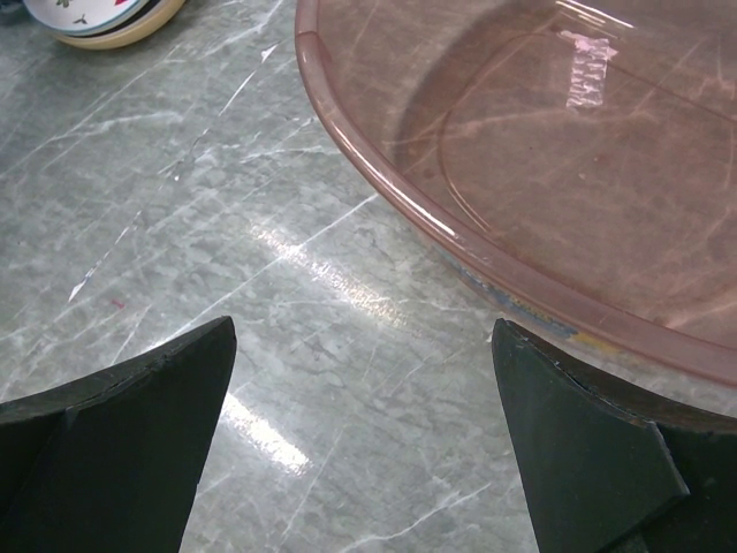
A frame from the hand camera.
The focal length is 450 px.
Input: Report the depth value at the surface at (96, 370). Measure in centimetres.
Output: About 39.0 cm.
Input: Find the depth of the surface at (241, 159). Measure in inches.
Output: About 17.0 in.
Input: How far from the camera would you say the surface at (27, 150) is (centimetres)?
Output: About 49.0 cm.
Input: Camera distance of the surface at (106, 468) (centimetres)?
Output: About 8.2 cm.
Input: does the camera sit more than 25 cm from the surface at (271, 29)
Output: Yep.
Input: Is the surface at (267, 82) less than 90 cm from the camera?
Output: Yep.
